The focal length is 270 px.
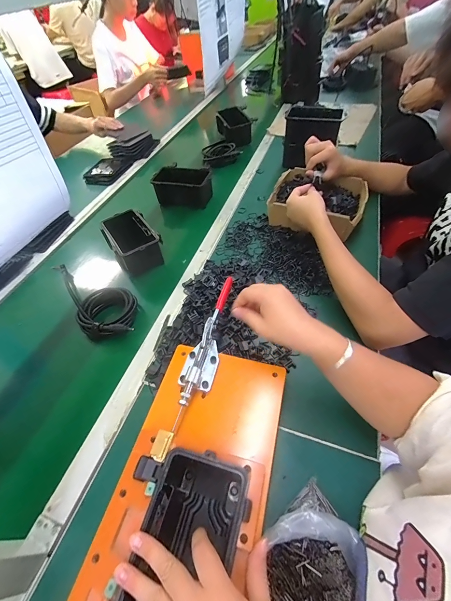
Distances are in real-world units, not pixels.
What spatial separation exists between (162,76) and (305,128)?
958 millimetres

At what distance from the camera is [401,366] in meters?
0.38

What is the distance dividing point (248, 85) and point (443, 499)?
1.97 m

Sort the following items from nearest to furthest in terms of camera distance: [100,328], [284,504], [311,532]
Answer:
[311,532]
[284,504]
[100,328]

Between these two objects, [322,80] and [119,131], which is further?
[322,80]

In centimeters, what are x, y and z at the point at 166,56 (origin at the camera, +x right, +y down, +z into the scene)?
(-44.0, -182.0, 201.0)

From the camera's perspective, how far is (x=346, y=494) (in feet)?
1.23

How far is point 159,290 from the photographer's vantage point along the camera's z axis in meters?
0.70

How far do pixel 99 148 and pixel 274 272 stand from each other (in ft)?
3.69

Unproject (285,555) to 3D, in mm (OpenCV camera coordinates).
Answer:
(73, 311, 329)

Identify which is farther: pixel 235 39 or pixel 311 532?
pixel 235 39

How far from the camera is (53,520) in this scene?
37.9 cm

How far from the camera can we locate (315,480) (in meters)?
0.39

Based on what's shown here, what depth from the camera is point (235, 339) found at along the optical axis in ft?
1.75

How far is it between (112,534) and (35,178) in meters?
0.38

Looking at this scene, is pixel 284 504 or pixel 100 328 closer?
pixel 284 504

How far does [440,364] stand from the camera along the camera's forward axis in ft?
2.19

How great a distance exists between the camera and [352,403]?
0.39 metres

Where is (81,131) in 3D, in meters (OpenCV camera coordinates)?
(-0.645, -0.757, 1.208)

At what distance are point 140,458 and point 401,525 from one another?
0.28 m

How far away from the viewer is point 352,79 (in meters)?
1.31

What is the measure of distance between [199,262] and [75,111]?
1647 millimetres

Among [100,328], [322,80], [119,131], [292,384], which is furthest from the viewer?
[322,80]
